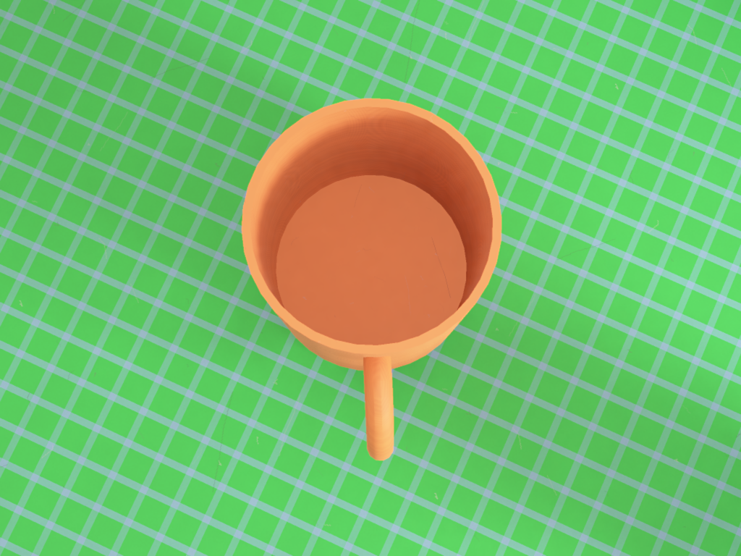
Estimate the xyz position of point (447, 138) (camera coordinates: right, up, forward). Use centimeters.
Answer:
(2.7, 4.9, 38.1)

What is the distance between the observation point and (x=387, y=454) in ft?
1.297

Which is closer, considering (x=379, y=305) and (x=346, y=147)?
(x=346, y=147)

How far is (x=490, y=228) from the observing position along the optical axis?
14.91 inches

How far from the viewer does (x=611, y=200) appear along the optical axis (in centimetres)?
48.1

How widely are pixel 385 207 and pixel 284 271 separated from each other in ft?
0.171

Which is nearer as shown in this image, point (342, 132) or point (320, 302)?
point (342, 132)

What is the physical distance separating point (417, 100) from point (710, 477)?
8.19 inches

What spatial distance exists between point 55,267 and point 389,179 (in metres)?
0.152

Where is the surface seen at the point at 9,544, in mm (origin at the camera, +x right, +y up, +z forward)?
(-153, -113, 460)

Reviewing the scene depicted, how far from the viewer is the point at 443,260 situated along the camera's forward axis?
1.552ft

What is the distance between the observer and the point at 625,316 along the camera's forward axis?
1.554 feet

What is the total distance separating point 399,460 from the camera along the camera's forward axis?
465mm

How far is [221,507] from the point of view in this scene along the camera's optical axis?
46.2 cm

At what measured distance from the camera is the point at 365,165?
1.511 ft

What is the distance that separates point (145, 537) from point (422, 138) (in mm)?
207

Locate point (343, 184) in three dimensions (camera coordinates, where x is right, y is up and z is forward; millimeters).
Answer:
(-12, 41, 478)

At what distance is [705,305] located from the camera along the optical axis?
474 mm

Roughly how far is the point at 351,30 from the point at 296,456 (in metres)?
0.192

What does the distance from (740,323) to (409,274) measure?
14.6 centimetres
